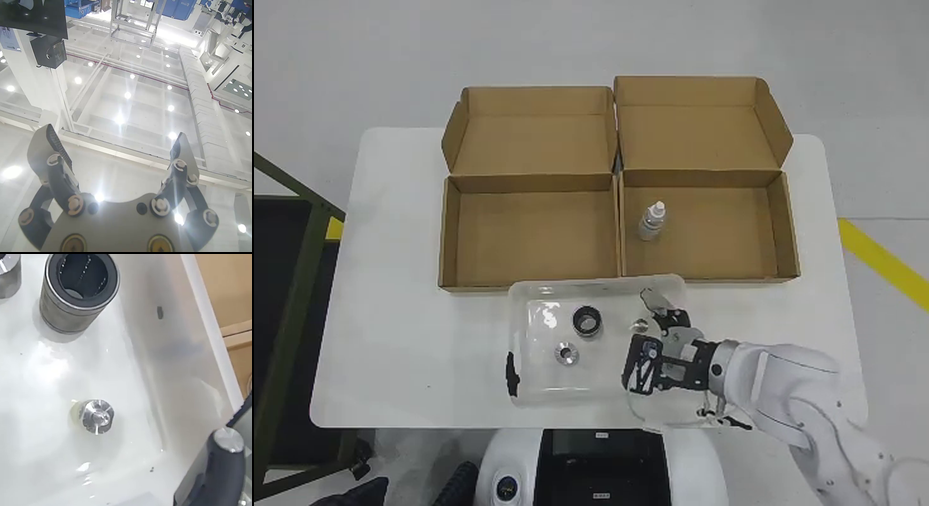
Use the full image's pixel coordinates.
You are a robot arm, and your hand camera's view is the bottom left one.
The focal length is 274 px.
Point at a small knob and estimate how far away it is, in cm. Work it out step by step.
Location: (97, 415)
Endpoints: (94, 399), (94, 434)
Apparent size = 434 − 399 = 35 px
Physical size ≈ 2.6 cm
Distance = focal length × physical size ÷ apparent size = 274 × 2.6 ÷ 35 = 20.4 cm
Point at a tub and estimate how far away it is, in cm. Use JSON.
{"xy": [179, 263], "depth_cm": 17.6}
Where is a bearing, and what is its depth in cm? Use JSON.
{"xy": [78, 287], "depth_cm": 24.0}
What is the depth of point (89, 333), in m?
0.253
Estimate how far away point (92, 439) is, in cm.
23.9
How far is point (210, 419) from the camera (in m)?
0.185
